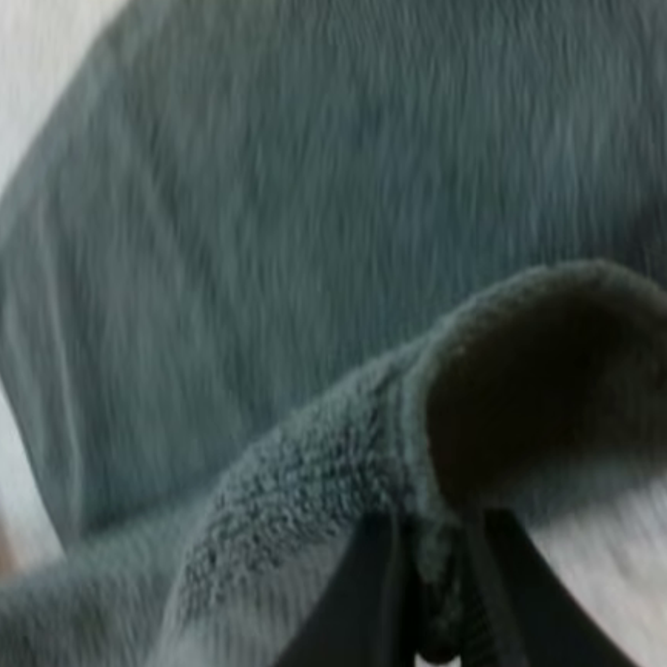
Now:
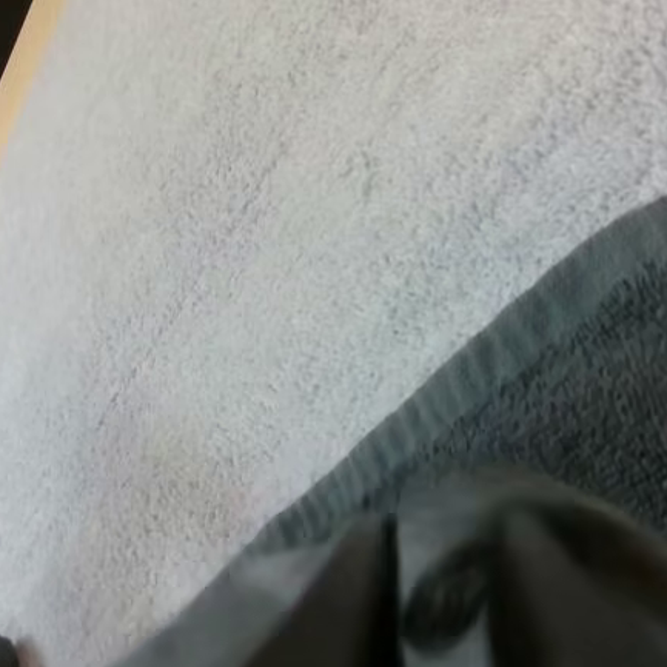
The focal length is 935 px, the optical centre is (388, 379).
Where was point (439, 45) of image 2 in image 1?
out of view
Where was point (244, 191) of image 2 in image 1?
out of view
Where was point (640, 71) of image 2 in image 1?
out of view
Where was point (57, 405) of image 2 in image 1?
out of view
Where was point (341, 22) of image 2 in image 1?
out of view
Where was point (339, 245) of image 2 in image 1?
out of view
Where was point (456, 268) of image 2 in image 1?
out of view
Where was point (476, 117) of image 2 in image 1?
out of view
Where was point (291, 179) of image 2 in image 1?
out of view
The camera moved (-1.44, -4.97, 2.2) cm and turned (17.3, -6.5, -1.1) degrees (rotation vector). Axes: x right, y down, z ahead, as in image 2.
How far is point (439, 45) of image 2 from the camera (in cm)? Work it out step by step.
Match in image 1: out of view, so can't triangulate
Depth by eye ≈ 22.7 cm
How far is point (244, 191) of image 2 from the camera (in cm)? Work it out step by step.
Match in image 1: out of view, so can't triangulate
Depth by eye ≈ 29.2 cm
